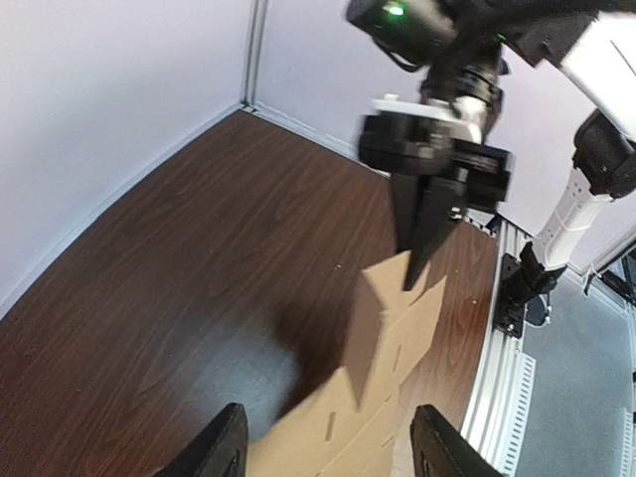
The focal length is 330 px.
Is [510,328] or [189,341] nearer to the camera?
[189,341]

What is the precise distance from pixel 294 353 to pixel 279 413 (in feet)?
0.291

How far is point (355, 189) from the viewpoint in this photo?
2.200 feet

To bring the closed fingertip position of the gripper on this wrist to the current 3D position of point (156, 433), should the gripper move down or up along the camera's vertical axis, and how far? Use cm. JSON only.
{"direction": "down", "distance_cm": 17.7}

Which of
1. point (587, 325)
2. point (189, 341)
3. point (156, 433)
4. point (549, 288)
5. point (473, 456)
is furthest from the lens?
point (587, 325)

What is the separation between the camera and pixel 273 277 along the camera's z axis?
509 mm

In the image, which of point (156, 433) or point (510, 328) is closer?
point (156, 433)

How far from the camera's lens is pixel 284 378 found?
0.425 meters

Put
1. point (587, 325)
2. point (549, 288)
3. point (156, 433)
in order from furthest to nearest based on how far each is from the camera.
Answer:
point (587, 325), point (549, 288), point (156, 433)

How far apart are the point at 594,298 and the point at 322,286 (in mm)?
694

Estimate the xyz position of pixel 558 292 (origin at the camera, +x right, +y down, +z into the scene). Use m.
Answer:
(0.526, 0.101, 0.632)

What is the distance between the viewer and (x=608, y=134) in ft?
0.964

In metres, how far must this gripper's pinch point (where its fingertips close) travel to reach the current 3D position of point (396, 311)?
0.138

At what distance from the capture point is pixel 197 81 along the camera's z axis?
1.965 ft

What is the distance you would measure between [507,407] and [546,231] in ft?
0.983

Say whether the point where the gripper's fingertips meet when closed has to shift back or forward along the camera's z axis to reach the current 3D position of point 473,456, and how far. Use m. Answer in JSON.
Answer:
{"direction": "back", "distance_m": 0.031}

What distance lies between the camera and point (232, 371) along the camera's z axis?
0.412 metres

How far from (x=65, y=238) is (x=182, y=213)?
21.5cm

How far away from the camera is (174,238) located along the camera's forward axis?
500 mm

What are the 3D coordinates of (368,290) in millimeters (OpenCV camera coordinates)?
(22, 23, 178)

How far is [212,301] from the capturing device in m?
0.460

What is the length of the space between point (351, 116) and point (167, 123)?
40.0 centimetres

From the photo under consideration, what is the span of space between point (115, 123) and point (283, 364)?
0.471m

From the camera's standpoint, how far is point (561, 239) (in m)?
0.425

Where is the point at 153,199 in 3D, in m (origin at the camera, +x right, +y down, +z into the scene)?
(-0.304, -0.085, 0.532)

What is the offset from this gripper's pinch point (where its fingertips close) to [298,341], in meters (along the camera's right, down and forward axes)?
(-0.041, 0.079, 0.368)

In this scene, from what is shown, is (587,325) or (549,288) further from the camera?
(587,325)
